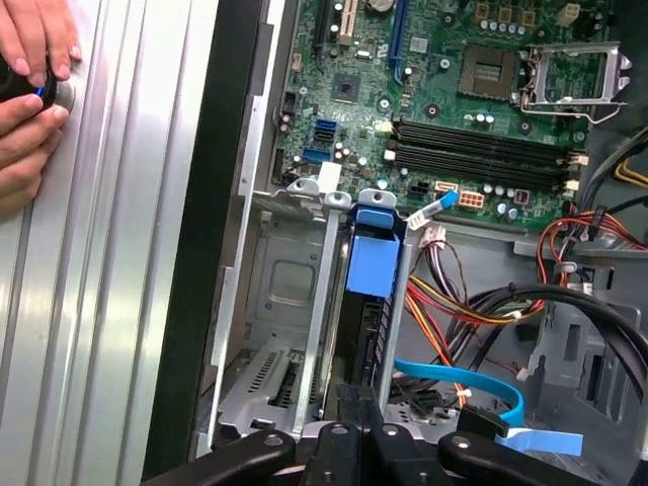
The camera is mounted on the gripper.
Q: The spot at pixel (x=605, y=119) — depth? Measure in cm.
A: 29.4
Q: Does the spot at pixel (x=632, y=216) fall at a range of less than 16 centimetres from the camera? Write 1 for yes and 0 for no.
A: 0
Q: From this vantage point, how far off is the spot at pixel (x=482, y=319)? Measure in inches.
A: 10.6
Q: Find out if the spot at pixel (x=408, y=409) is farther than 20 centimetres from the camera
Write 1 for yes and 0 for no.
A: 1
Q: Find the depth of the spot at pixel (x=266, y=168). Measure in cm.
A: 31.9
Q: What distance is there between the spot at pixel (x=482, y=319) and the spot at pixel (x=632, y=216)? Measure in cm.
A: 17.3
